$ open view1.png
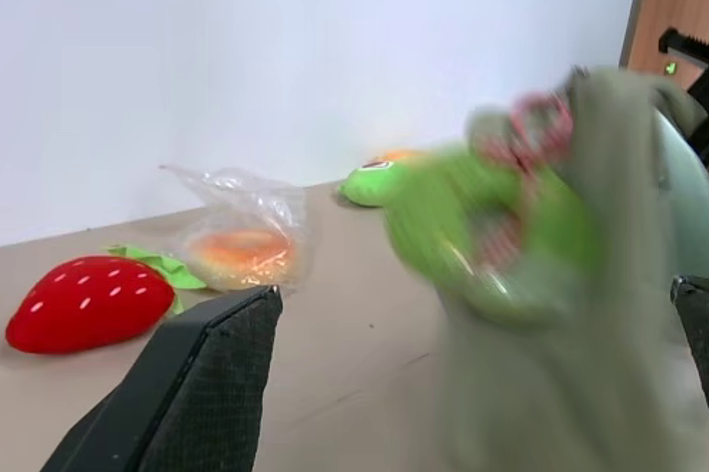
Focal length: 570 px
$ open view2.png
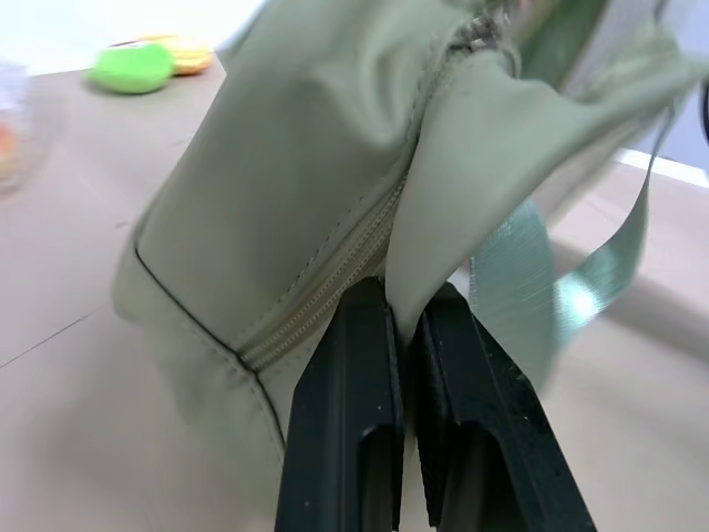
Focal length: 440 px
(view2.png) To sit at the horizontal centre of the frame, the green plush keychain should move right.
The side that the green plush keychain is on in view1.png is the right.
